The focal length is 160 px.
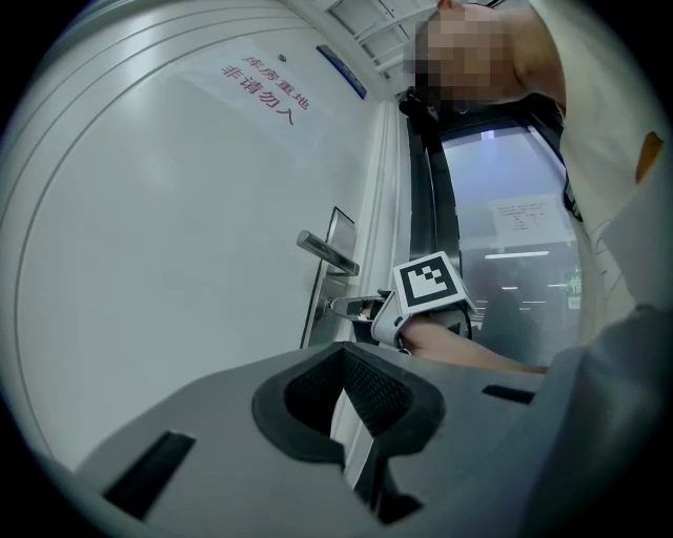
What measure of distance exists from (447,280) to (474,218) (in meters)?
0.684

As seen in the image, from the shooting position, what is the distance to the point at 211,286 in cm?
16.3

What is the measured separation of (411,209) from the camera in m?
0.649

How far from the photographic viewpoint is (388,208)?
422 millimetres

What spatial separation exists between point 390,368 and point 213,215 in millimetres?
235

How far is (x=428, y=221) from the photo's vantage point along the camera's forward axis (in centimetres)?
64.8

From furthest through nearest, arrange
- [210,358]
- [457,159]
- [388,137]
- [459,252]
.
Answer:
[457,159]
[459,252]
[388,137]
[210,358]

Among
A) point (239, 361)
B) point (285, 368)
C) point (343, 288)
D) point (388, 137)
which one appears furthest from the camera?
point (388, 137)

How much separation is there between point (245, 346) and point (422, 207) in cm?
81.5

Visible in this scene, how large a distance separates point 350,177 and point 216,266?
35.2 cm

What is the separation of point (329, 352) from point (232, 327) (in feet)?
0.521

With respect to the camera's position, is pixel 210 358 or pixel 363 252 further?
pixel 363 252

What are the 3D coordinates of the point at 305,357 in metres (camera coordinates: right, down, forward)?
(-0.019, 0.053, 0.085)

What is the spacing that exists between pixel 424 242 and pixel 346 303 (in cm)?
55.7

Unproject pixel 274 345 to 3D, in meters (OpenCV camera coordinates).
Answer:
(-0.097, 0.118, 0.220)

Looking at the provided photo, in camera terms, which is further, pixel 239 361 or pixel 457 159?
pixel 457 159

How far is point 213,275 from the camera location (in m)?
0.165

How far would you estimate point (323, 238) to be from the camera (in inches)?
11.74

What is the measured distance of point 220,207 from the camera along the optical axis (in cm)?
16.8

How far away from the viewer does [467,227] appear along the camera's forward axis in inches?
22.43

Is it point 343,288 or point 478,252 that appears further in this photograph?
point 478,252

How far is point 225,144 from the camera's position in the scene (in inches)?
6.35

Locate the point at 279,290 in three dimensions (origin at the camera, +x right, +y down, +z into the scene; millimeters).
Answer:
(-89, 34, 230)
